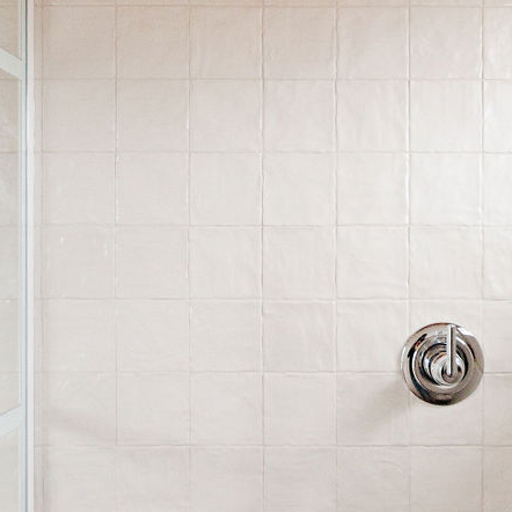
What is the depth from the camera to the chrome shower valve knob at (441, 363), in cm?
142.1
